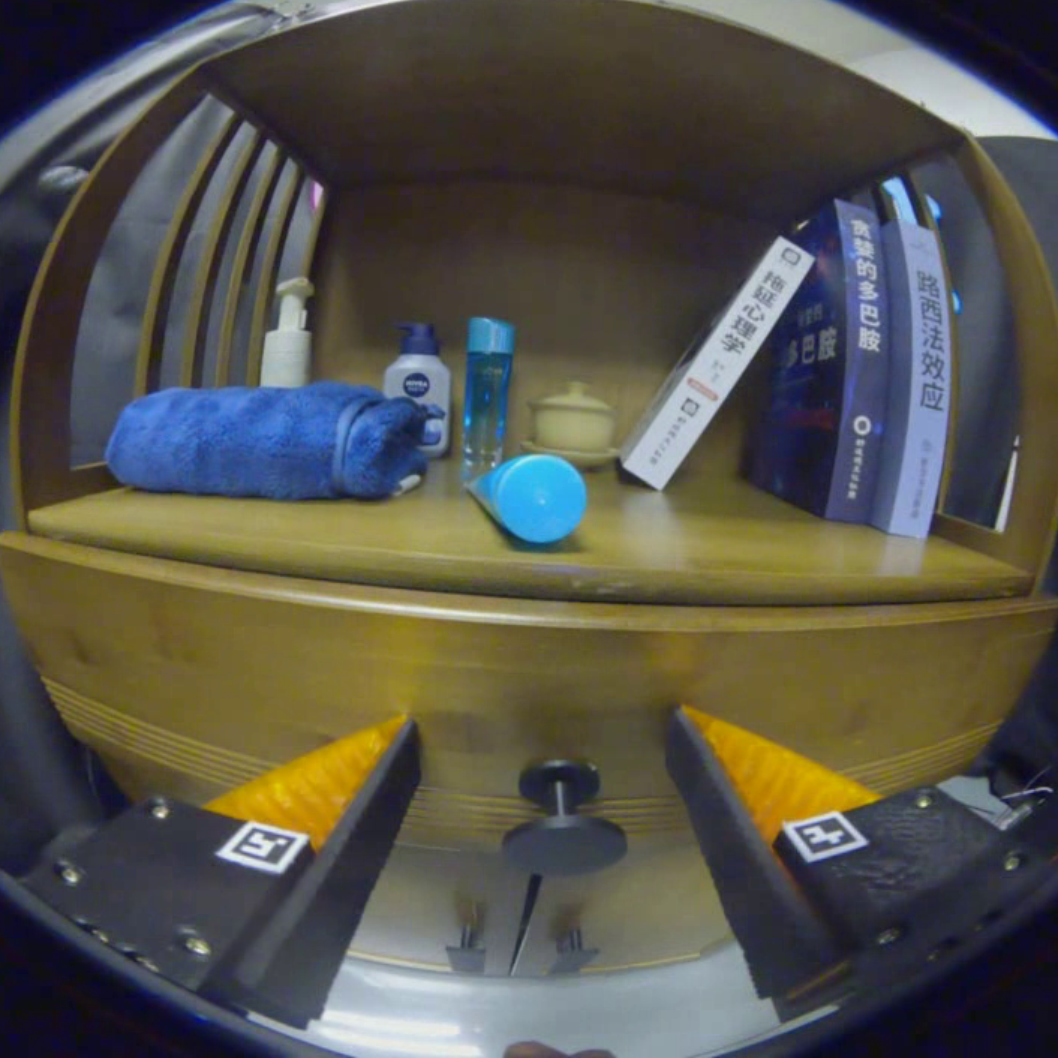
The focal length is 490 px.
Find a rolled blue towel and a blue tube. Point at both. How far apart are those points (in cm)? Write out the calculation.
Rolled blue towel: pixel (261, 441), depth ≈ 19.8 cm
Blue tube: pixel (529, 496), depth ≈ 16.2 cm
Gap across the image ≈ 13.3 cm
Depth gap = 19.8 - 16.2 = 3.6 cm
Distance = √(gap across the image² + depth gap²) = √(13.3² + 3.6²) = 13.8 cm
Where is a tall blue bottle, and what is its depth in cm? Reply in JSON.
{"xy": [486, 387], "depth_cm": 40.0}
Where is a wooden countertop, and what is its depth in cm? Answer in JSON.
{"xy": [712, 556], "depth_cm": 17.9}
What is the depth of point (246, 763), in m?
0.144
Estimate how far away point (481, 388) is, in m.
0.401
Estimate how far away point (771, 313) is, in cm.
29.1
